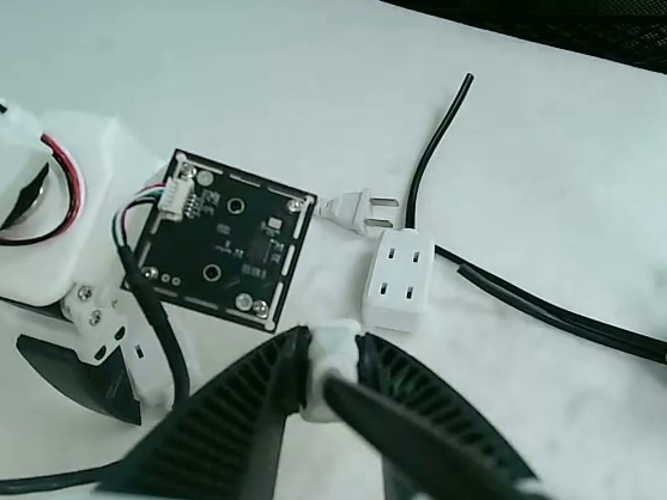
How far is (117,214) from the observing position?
0.162m

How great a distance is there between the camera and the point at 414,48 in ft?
1.268

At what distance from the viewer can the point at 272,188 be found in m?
0.158

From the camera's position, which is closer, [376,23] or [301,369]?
[301,369]

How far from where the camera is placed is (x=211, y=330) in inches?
10.05

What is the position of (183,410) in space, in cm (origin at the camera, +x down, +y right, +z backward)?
(2.9, -2.6, -9.7)

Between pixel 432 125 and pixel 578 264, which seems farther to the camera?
pixel 432 125

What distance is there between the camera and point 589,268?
0.877 ft

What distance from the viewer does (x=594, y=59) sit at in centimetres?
37.0

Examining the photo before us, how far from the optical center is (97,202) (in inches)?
6.32

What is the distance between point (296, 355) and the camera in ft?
0.385

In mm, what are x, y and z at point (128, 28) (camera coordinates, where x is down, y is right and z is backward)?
(-165, -152, -416)

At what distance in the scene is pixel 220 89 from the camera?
0.367 m

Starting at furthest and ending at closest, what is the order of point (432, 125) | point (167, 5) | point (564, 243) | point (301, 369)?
point (167, 5) → point (432, 125) → point (564, 243) → point (301, 369)

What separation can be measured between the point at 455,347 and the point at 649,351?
86 millimetres

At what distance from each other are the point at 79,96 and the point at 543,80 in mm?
307

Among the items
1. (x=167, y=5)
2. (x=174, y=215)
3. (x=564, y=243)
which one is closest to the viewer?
(x=174, y=215)

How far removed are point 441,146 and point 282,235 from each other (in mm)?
196

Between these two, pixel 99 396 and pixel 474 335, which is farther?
pixel 474 335

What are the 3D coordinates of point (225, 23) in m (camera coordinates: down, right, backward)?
(-0.170, -0.080, -0.415)

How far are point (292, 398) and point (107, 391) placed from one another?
11.3 cm

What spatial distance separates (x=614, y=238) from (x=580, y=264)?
0.090 feet

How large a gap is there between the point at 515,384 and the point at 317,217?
13.4 centimetres
